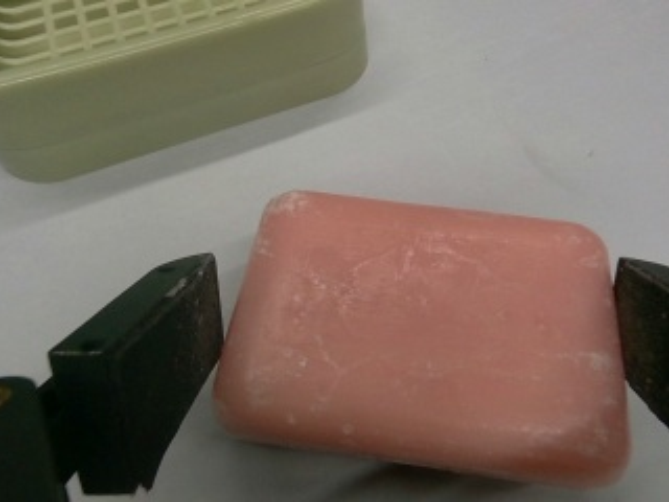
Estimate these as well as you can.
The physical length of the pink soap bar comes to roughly 6.7 cm.
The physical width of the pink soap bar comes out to 4.5 cm.
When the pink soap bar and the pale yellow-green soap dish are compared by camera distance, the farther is the pale yellow-green soap dish.
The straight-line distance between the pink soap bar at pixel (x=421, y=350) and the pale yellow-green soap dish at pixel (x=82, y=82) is 10.9 cm.
